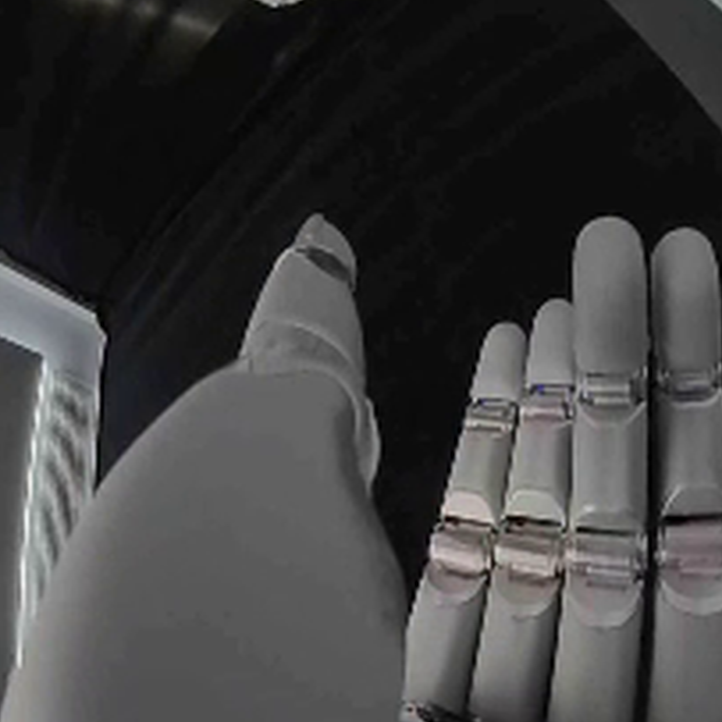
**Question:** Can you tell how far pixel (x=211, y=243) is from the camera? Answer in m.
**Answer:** 1.151 m or so.

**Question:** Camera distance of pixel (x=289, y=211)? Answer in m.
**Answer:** Depth: 0.971 m.

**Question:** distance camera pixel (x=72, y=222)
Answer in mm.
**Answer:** Pixel (x=72, y=222) sits about 1321 mm away.

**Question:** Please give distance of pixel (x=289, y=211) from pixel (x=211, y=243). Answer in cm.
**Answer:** roughly 28.6 cm

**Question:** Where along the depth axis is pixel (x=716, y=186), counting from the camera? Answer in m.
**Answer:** Looks like 0.462 m.

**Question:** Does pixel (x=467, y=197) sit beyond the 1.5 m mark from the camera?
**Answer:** nope

